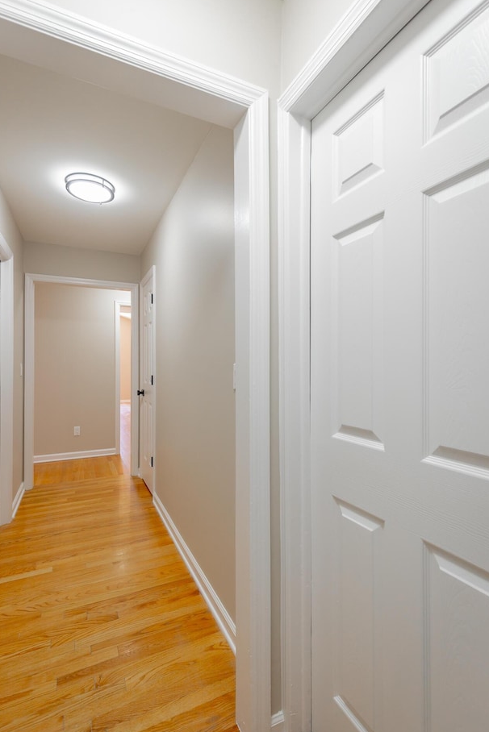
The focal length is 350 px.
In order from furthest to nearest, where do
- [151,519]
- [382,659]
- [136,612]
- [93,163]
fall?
[151,519] → [93,163] → [136,612] → [382,659]

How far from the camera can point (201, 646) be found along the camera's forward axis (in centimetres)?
158

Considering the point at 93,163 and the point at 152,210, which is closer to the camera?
the point at 93,163

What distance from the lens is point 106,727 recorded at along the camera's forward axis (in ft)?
3.99

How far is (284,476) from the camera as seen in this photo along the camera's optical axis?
113cm

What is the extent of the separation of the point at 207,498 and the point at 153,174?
2089mm

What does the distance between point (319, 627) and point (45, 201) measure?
10.5 ft

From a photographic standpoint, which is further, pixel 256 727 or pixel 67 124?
pixel 67 124

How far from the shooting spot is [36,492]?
3.50m

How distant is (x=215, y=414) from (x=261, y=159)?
44.9 inches

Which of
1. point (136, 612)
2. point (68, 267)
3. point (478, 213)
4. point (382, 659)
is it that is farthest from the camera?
point (68, 267)

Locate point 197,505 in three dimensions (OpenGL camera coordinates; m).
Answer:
(-0.28, -0.82, -2.07)

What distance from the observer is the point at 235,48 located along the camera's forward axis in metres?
1.12

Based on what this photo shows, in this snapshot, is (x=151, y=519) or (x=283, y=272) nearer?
(x=283, y=272)

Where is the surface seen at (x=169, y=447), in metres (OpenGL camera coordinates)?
(-0.58, -0.64, -2.74)

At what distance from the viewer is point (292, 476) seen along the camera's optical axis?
1136mm

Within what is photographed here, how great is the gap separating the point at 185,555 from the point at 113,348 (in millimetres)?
3464

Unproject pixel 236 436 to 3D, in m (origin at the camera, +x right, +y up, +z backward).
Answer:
(-0.03, -0.24, -1.23)

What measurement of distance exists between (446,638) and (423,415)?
467 millimetres

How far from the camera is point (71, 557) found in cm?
232

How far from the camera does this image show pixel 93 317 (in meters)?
4.89

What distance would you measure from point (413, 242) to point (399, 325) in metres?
0.19

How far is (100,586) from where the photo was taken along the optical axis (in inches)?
79.3
